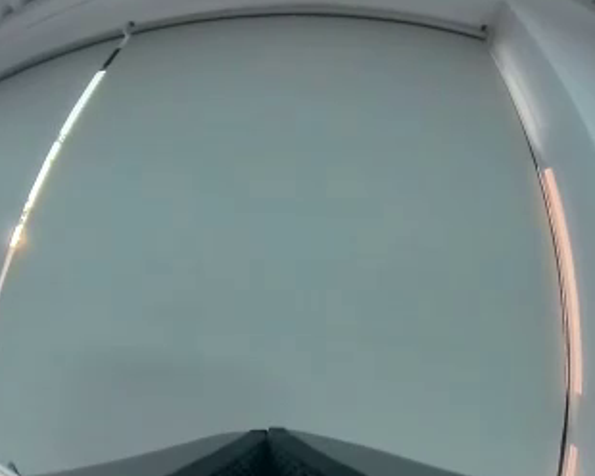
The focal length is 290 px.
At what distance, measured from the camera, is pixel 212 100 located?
942 mm

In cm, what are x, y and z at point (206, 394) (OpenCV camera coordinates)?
(-19.8, 33.9, 55.2)

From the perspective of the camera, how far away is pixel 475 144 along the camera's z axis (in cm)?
85.6

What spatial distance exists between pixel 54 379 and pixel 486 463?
43.29 inches

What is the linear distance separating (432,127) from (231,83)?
68.8 cm

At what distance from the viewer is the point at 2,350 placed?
0.58 metres

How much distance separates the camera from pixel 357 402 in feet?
1.80

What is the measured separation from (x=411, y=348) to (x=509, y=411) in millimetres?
300

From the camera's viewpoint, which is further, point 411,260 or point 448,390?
point 411,260

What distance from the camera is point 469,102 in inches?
37.15

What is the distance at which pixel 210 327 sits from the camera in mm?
618

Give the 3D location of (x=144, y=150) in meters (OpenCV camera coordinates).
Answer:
(-0.481, -0.294, 0.858)

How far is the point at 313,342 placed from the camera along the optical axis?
60.5cm

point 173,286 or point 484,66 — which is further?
point 484,66

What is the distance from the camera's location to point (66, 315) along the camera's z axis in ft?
2.06

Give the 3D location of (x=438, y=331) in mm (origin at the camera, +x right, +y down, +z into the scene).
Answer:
(328, 204, 615)

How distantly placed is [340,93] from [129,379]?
1045 mm

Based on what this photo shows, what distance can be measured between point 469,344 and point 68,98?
5.684 feet

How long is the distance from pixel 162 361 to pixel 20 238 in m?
0.72

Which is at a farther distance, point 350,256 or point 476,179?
point 476,179

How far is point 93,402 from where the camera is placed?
532 millimetres
